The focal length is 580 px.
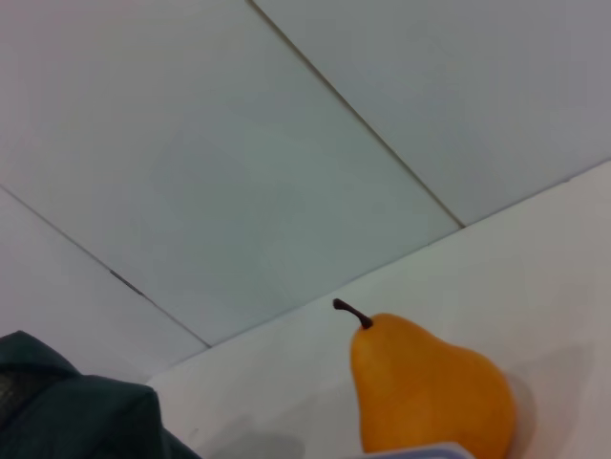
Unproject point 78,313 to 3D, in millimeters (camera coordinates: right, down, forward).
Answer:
(-272, 95, 682)

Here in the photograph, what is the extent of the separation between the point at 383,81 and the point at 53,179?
0.321 m

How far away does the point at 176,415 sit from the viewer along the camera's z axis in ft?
1.995

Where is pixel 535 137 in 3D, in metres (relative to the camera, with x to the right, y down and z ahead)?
(0.139, -0.059, 0.364)

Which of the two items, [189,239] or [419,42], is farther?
[189,239]

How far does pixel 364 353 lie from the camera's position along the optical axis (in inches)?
9.86

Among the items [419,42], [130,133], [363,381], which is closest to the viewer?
[363,381]

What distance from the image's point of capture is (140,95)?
0.424 metres

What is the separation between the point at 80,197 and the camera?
52.9 centimetres

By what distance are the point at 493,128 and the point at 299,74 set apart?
5.04 inches

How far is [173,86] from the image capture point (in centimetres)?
41.0

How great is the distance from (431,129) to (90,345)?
0.545m

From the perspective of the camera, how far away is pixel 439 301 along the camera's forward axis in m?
0.389

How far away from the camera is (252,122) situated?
0.413 meters

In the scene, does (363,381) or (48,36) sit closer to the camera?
(363,381)

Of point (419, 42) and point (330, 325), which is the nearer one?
point (419, 42)

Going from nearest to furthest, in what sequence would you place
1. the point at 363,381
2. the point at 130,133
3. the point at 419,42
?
the point at 363,381
the point at 419,42
the point at 130,133

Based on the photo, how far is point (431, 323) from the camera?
0.377m

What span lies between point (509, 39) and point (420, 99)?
0.206 feet

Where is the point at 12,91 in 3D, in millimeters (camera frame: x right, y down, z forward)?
(-235, -110, 459)

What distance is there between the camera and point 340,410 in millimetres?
385

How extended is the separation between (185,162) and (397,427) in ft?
0.960

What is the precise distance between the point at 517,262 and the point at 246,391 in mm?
273
